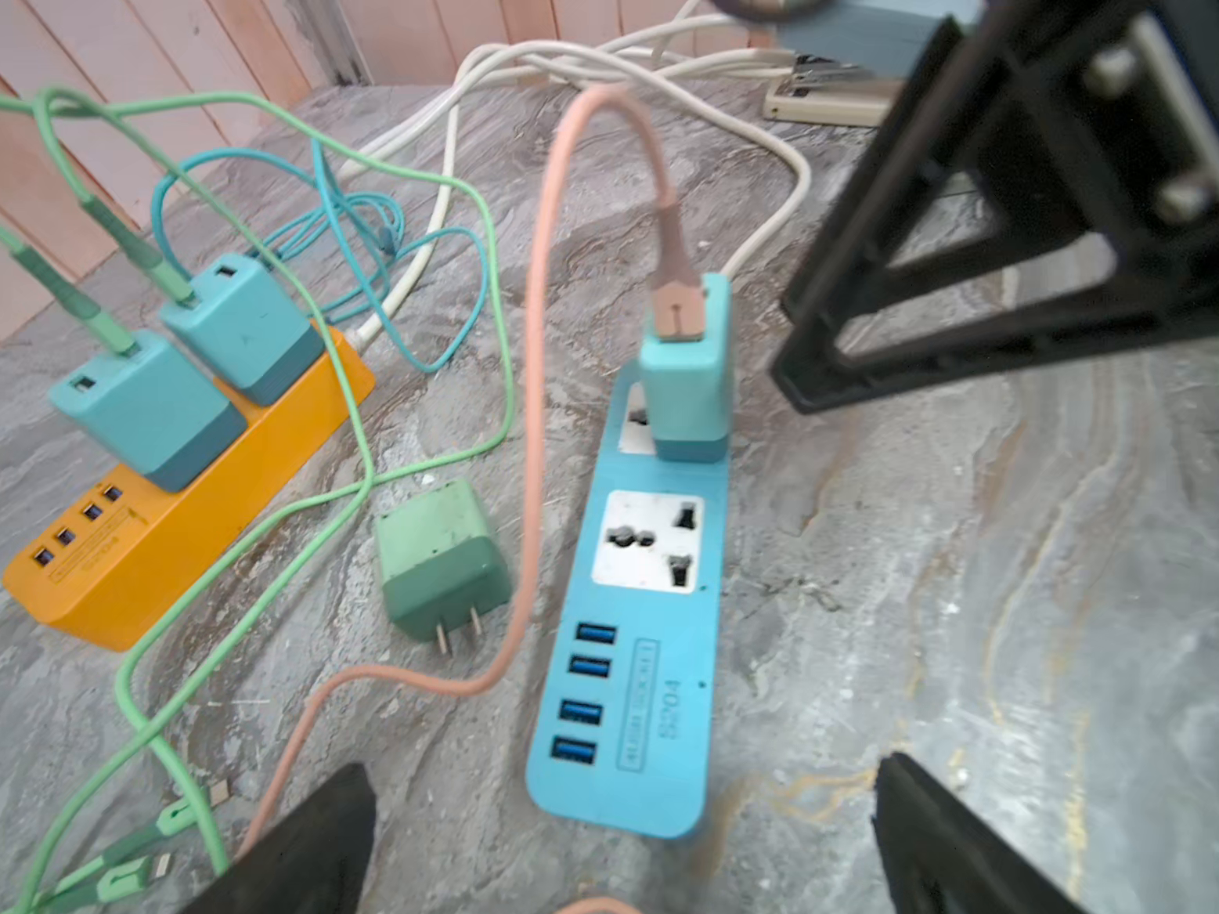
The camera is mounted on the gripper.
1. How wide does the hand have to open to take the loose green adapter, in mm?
41mm
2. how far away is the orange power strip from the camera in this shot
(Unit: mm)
207mm
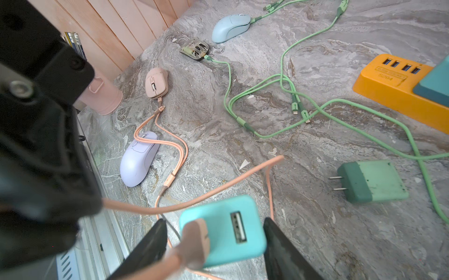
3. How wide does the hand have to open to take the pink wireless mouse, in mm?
66mm
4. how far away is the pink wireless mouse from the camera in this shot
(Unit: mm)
404mm
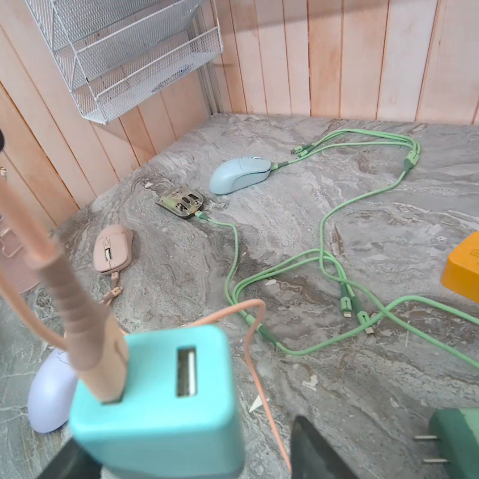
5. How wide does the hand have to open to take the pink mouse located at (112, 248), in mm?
64mm
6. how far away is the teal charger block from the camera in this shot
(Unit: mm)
70mm
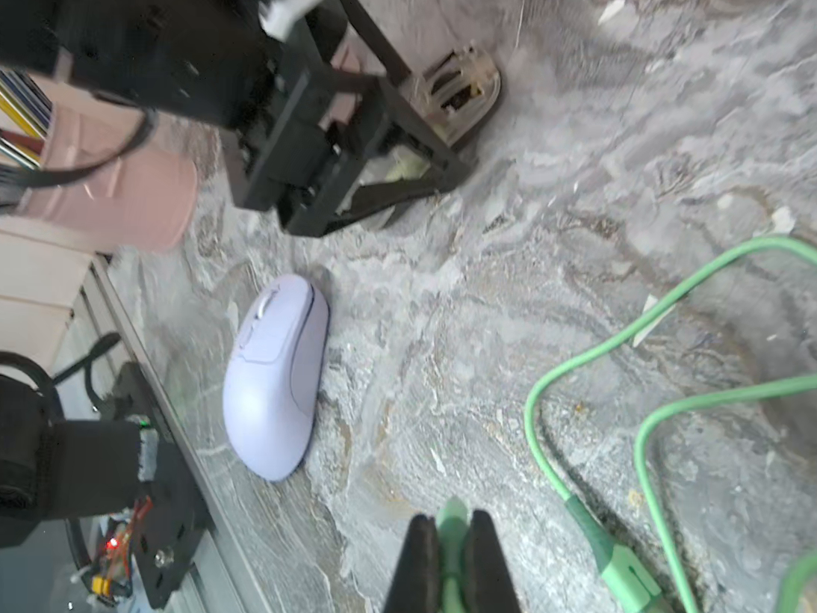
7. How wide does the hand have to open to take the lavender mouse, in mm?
53mm
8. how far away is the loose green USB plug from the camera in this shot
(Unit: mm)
162mm
